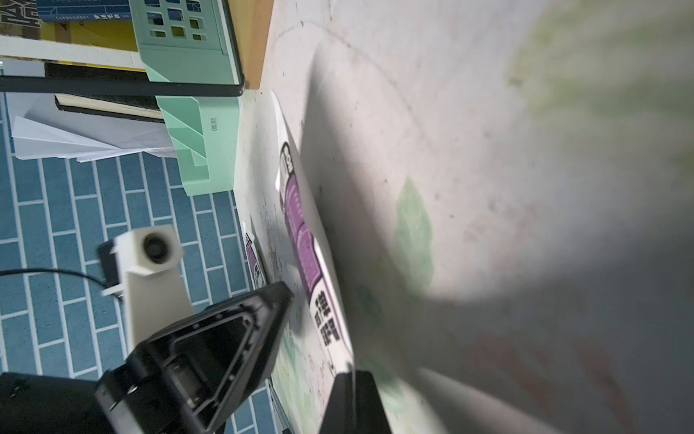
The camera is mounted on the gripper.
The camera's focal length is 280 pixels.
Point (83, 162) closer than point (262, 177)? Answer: nope
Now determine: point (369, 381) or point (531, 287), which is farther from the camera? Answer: point (369, 381)
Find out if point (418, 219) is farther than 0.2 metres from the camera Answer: nope
